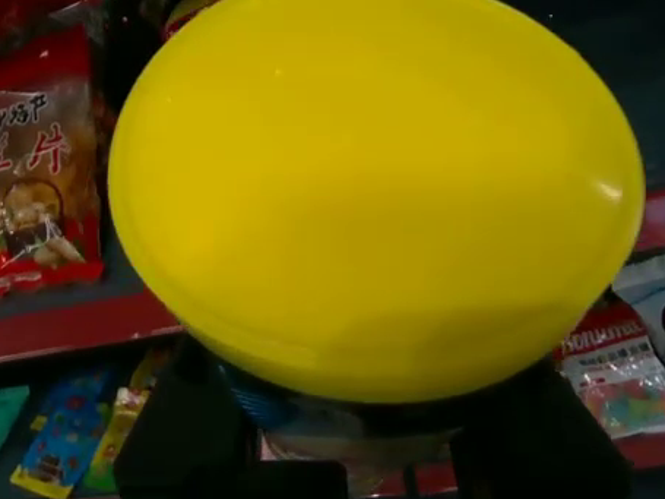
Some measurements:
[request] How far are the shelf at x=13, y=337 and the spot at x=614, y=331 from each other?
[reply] 71.5 centimetres
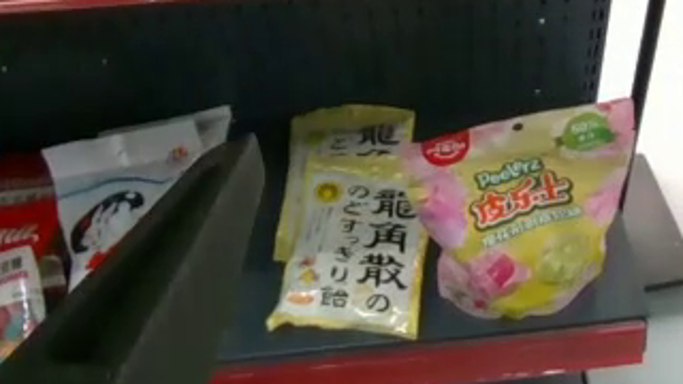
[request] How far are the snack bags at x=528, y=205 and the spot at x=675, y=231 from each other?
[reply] 81.3 centimetres
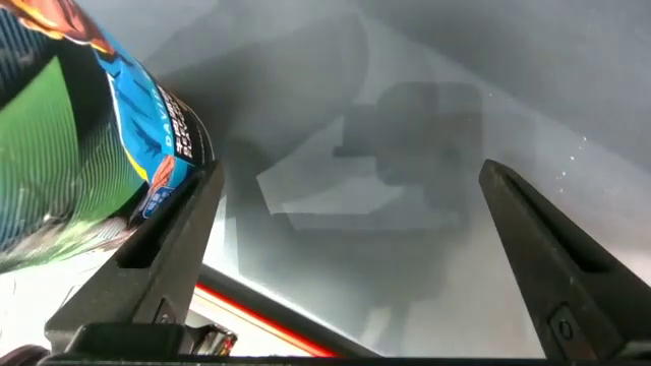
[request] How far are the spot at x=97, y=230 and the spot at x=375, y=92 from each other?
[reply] 12.2 centimetres
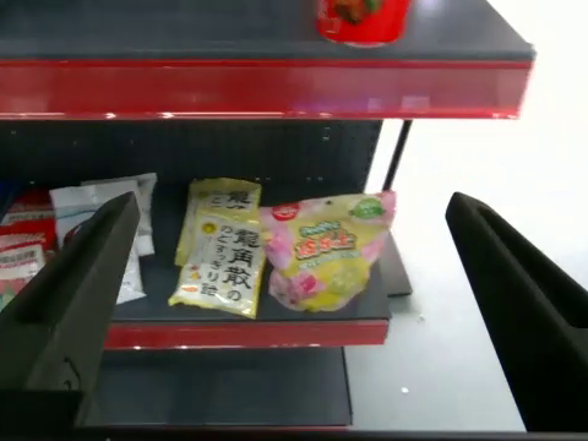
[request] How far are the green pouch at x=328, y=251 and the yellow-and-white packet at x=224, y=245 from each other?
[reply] 19.5 centimetres
